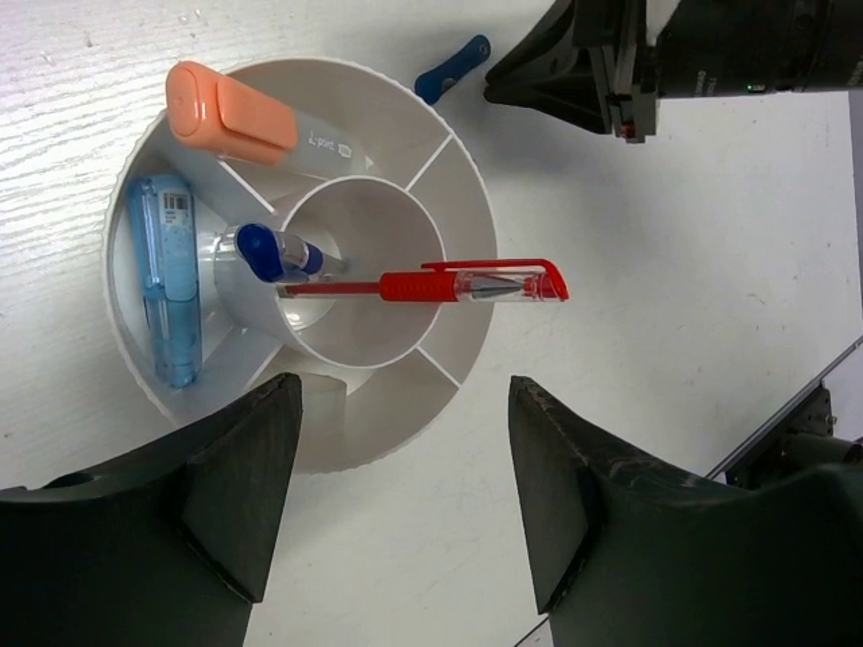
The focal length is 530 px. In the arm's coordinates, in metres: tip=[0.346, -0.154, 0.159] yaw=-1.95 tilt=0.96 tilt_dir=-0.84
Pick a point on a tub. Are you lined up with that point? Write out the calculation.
Tub: pixel (465, 344)
Going straight down, the gripper lands at: (357, 374)
Gap right in the picture ≈ 0.064 m
Gap up in the picture ≈ 0.005 m
Picture right, in the arm's axes = (cos(yaw), sin(yaw)) = (cos(-1.95), sin(-1.95)) = (-0.370, -0.929)
Picture up, in the arm's axes = (-sin(yaw), cos(yaw)) = (0.929, -0.370)
Move = gap right × picture right + gap up × picture up = 0.064 × (-0.370, -0.929) + 0.005 × (0.929, -0.370) = (-0.019, -0.061) m
Target = tip + move = (0.346, -0.154) + (-0.019, -0.061) = (0.327, -0.215) m
Length of the move = √((-0.019)² + (-0.061)²) = 0.064 m
Lined up (within 0.02 m)? 0.064 ≥ 0.02, so no
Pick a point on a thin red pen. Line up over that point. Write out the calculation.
Thin red pen: pixel (432, 285)
Going straight down, the gripper lands at: (357, 374)
Gap right in the picture ≈ 0.020 m
Gap up in the picture ≈ 0.029 m
Picture right, in the arm's axes = (cos(yaw), sin(yaw)) = (cos(-1.95), sin(-1.95)) = (-0.370, -0.929)
Picture up, in the arm's axes = (-sin(yaw), cos(yaw)) = (0.929, -0.370)
Move = gap right × picture right + gap up × picture up = 0.020 × (-0.370, -0.929) + 0.029 × (0.929, -0.370) = (0.020, -0.029) m
Target = tip + move = (0.346, -0.154) + (0.020, -0.029) = (0.366, -0.183) m
Length of the move = √(0.020² + (-0.029)²) = 0.035 m
Already lined up (within 0.02 m)? 0.035 ≥ 0.02, so no
